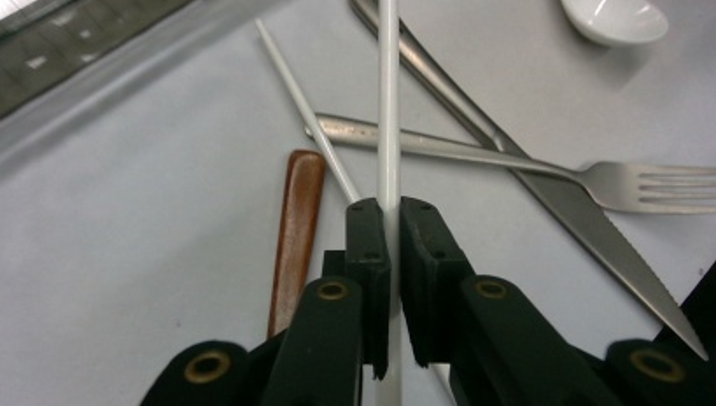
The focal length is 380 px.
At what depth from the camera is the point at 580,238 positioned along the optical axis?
0.172 metres

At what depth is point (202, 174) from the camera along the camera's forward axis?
162 millimetres

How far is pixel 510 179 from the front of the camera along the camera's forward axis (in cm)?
17.9

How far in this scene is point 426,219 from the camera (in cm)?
9.0

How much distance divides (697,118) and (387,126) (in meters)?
0.204

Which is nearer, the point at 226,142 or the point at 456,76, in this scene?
the point at 226,142

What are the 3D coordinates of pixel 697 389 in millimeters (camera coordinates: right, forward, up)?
(45, 51, -25)

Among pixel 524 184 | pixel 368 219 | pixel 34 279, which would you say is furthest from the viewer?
pixel 524 184

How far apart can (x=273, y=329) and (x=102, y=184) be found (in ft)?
0.306

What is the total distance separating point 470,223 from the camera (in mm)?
171

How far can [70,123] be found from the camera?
16.1cm

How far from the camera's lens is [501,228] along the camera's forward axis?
17.2cm

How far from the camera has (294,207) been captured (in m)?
0.157

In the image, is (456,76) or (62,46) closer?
(62,46)

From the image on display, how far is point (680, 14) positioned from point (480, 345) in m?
0.265

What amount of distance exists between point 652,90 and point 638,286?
0.108m

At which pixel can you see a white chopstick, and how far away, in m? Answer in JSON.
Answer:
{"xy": [387, 98], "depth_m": 0.097}

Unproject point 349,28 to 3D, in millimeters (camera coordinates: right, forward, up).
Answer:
(-4, 190, 87)

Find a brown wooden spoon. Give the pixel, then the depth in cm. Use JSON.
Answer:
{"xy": [294, 230], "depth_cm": 15.5}
